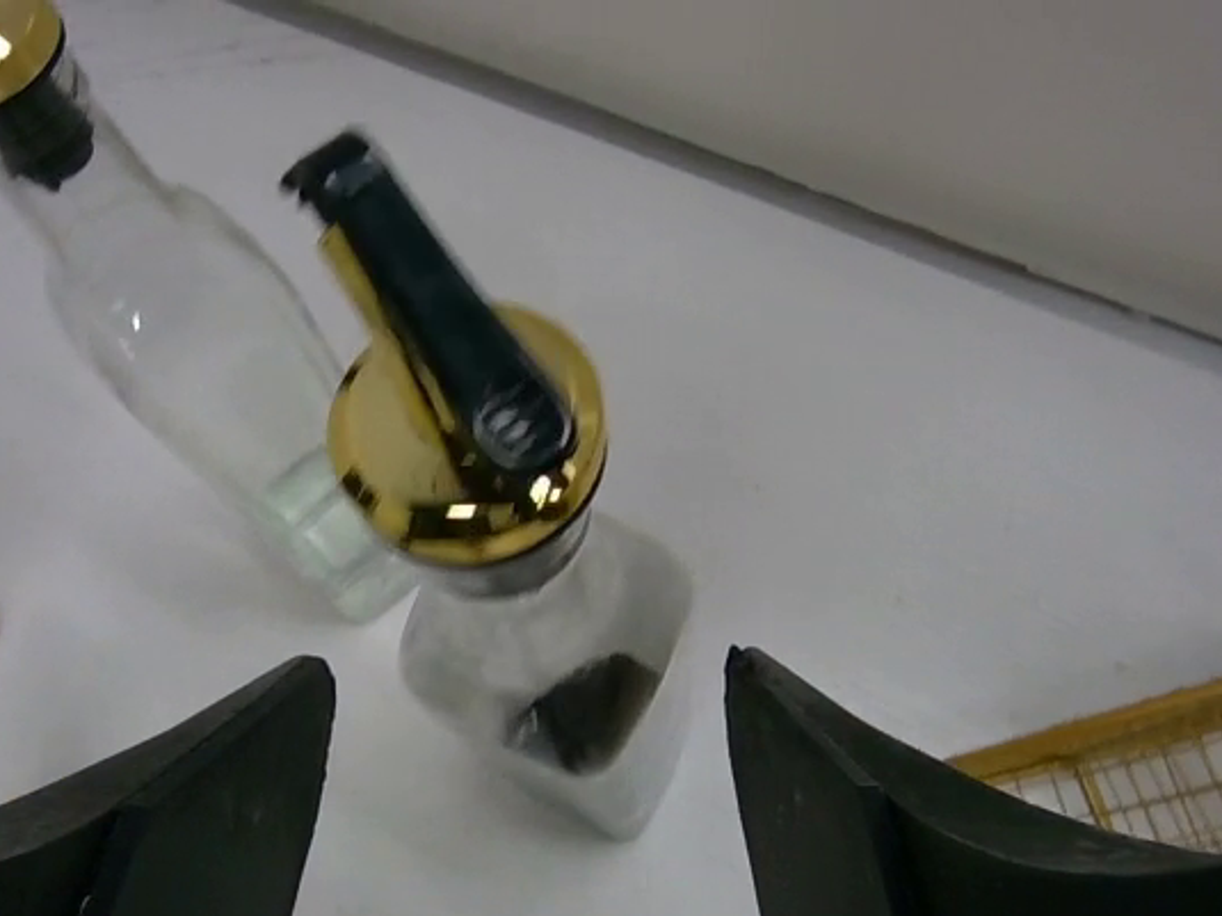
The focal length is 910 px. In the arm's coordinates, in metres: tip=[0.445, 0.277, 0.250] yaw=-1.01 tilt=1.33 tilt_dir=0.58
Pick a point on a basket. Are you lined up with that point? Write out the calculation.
Basket: at (1182, 766)
Spot straight below the gripper: (527, 671)
Offset right in the picture ≈ 0.215 m
Offset up in the picture ≈ 0.024 m, ignoring height (the point only appears below the landing spot because of the viewpoint)
Picture right, in the arm's axes = (cos(yaw), sin(yaw)) = (cos(-1.01), sin(-1.01)) = (0.532, -0.847)
Picture up, in the arm's axes = (-sin(yaw), cos(yaw)) = (0.847, 0.532)
Move = offset right * picture right + offset up * picture up = 0.215 * (0.532, -0.847) + 0.024 * (0.847, 0.532) = (0.135, -0.169) m
New position = tip + move = (0.445, 0.277) + (0.135, -0.169) = (0.580, 0.108) m
Length of the move = sqrt(0.135^2 + (-0.169)^2) = 0.216 m
Lined up (within 0.02 m)? 0.216 >= 0.02, so no
